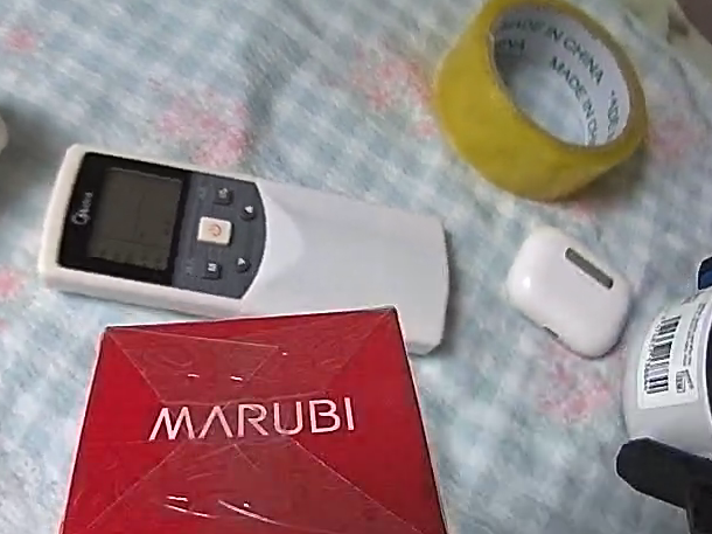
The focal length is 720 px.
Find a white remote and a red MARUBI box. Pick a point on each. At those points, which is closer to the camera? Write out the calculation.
White remote: pixel (250, 240), depth ≈ 27.8 cm
Red MARUBI box: pixel (250, 462), depth ≈ 8.6 cm
Comparison: 8.6 < 27.8
Closer: red MARUBI box
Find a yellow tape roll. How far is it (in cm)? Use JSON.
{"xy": [542, 88], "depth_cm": 34.4}
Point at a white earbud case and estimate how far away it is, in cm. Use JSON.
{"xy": [571, 292], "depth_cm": 31.4}
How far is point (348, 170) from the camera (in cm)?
31.3
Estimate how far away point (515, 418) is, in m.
0.30
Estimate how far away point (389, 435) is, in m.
0.09
